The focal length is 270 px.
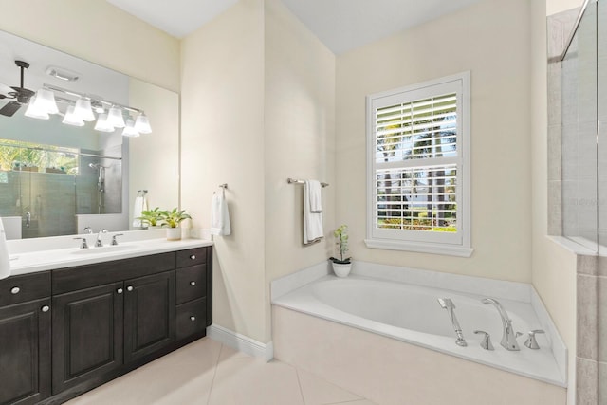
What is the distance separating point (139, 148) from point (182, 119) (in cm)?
49

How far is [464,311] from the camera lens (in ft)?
6.66

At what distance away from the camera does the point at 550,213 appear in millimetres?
1518

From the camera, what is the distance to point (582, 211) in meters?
1.30

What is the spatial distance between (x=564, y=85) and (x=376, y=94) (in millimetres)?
1424

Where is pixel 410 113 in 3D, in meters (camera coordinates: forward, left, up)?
(2.43, -0.95, 0.79)

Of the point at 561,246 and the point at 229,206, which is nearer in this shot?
the point at 561,246

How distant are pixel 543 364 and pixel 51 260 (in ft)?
8.66

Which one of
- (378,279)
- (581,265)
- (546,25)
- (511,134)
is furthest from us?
(378,279)

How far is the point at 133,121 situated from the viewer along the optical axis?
2.41 metres

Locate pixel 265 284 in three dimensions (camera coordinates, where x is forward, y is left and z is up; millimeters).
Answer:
(2057, 288, -612)

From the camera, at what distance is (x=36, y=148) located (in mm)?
1890

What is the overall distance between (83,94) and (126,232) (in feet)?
3.72

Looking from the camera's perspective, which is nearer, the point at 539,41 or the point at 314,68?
the point at 539,41

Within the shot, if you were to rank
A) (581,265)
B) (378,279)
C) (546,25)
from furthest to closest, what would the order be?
1. (378,279)
2. (546,25)
3. (581,265)

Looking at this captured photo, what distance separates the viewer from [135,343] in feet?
6.22

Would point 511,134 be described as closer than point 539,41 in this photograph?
No

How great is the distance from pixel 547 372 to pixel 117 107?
327 cm

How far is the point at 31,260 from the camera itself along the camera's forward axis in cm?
161

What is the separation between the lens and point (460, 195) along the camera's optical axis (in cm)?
221

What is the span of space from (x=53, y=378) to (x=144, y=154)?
170cm

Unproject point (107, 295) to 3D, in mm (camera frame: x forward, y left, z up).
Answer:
(1758, 1255, -596)

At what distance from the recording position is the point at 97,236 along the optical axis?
2.15 metres
